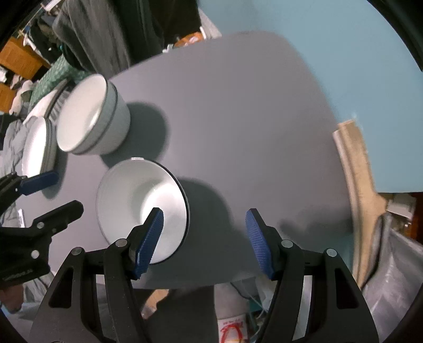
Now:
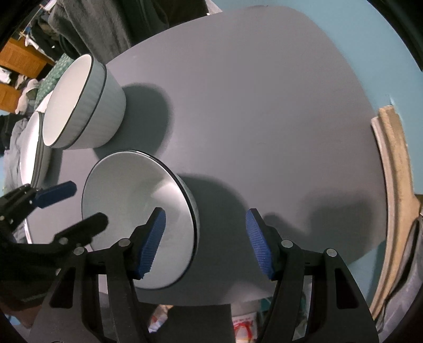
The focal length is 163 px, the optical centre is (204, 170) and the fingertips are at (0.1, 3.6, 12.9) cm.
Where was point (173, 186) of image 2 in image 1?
[172, 189]
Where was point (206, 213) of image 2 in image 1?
[196, 213]
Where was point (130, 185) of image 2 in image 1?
[136, 186]
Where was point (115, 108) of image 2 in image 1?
[122, 122]
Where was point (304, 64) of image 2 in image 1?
[282, 87]
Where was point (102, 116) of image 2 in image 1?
[112, 129]
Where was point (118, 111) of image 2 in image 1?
[124, 125]
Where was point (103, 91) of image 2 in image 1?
[116, 110]
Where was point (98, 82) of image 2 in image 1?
[111, 101]
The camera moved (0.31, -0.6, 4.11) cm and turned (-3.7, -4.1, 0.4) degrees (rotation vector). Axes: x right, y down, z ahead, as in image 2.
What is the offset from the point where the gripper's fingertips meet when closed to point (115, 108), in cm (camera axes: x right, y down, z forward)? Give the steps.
Same point in image 1: (122, 122)
Lens distortion: too large to triangulate
Depth ≈ 15.2 cm
Right of the camera ≈ -9.9 cm
Down from the camera ≈ -6.9 cm
Offset = (right, down, depth) - fingertips = (-9.9, -6.9, 15.2) - (0.1, 3.6, 12.9) = (-10.0, -10.5, 2.3) cm
Would closing now pinch that exact spot? no
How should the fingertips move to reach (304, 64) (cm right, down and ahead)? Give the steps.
Same point in image 1: (282, 87)
Lens distortion: too large to triangulate
Depth ≈ 13.3 cm
Right of the camera ≈ 11.7 cm
Down from the camera ≈ -12.5 cm
Offset = (right, down, depth) - fingertips = (11.7, -12.5, 13.3) - (0.1, 3.6, 12.9) = (11.6, -16.1, 0.4) cm
Would closing now pinch that exact spot? no
